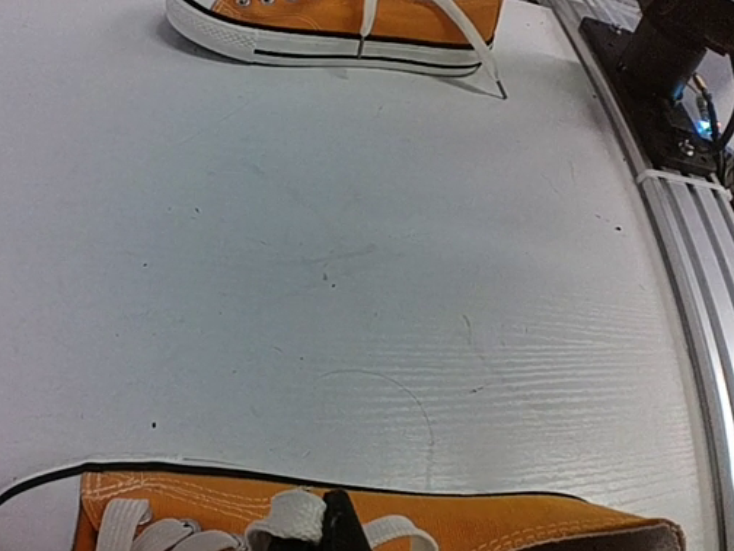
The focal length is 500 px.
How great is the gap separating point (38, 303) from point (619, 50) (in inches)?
19.25

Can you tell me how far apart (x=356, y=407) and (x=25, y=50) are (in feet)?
1.22

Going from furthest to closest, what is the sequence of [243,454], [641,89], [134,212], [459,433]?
[641,89] → [134,212] → [459,433] → [243,454]

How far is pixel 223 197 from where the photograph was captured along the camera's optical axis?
258mm

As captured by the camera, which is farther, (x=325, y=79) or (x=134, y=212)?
(x=325, y=79)

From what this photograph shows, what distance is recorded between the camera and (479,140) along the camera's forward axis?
0.32m

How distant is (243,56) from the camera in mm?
314

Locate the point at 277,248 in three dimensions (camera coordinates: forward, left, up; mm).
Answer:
(247, 45, 14)

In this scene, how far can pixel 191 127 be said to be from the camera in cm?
28.2

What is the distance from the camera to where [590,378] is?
238 mm

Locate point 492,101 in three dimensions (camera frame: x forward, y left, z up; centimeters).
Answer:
(34.2, -9.4, 12.6)

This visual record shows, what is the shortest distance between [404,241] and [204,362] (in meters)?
0.12

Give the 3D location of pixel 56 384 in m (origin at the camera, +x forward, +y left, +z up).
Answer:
(0.190, 0.139, -0.051)

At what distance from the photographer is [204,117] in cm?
28.8

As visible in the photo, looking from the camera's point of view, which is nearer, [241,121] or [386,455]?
[386,455]

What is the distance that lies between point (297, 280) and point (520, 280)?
0.12 meters

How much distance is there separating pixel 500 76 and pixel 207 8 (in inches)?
8.95

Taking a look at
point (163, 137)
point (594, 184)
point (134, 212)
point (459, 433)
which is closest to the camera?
point (459, 433)

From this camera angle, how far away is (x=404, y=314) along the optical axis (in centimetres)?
24.0

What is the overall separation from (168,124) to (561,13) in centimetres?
40.1

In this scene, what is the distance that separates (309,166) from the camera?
0.28 m

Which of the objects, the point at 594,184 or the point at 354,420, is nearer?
the point at 354,420

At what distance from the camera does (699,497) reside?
21.0 cm
